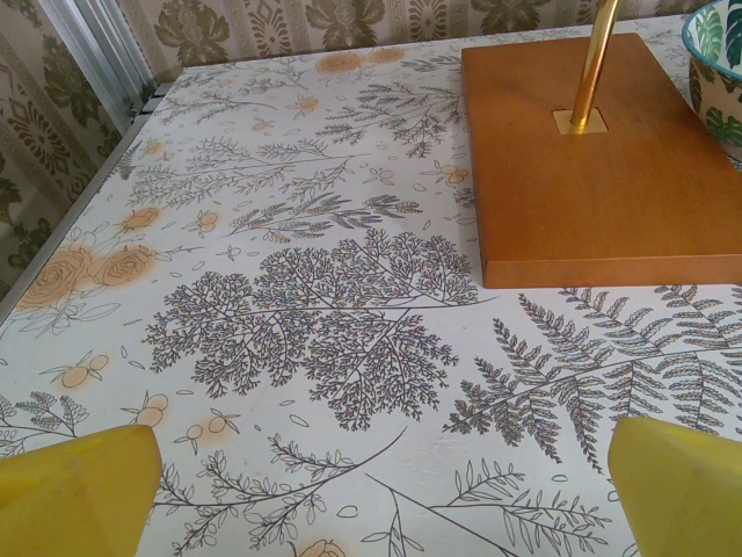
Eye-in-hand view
Of the two upright gridlines in a rule-of-thirds overlay, which one, right or left, is more distant from the gold rod @ 594,58?
=> left
If you read the photo like a line of Hebrew text, does the gold rod @ 594,58 come after or before the middle?
=> before
